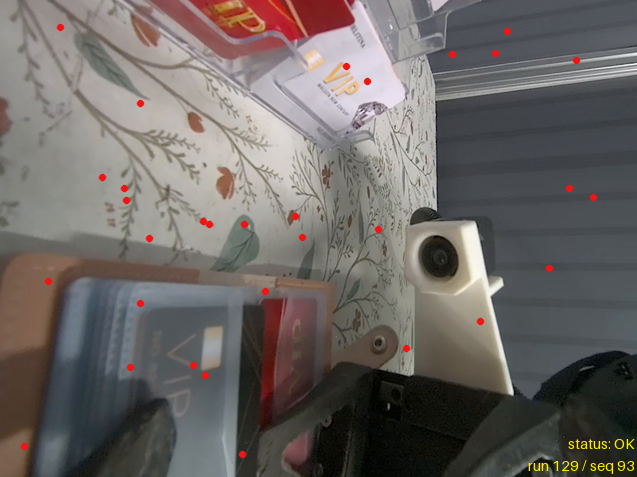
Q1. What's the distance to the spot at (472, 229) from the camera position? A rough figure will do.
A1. Maybe 177 millimetres.

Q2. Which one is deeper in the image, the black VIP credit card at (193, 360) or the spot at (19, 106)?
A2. the black VIP credit card at (193, 360)

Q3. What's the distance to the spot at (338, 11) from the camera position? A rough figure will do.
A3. 120 millimetres, roughly.

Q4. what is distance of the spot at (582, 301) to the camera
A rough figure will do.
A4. The spot at (582, 301) sits about 617 millimetres away.

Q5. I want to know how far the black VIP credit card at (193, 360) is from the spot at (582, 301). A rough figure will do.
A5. I get 693 millimetres.

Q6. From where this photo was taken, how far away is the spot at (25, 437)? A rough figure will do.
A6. Around 92 millimetres.

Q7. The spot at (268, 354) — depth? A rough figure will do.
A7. The spot at (268, 354) sits about 159 millimetres away.

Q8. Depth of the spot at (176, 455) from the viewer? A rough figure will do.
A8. That's 113 millimetres.

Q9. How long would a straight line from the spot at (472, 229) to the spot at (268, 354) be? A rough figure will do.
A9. That's roughly 103 millimetres.

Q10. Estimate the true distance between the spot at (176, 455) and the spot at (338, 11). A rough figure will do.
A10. Estimated: 128 millimetres.

